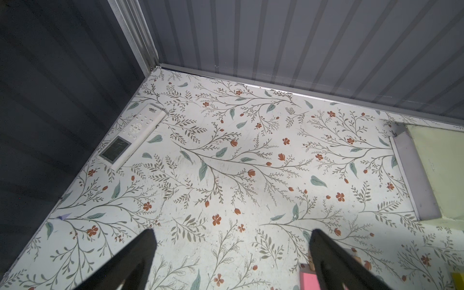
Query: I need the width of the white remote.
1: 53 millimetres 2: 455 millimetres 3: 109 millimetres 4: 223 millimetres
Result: 1
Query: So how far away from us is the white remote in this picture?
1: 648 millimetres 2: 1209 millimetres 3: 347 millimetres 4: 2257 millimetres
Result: 3
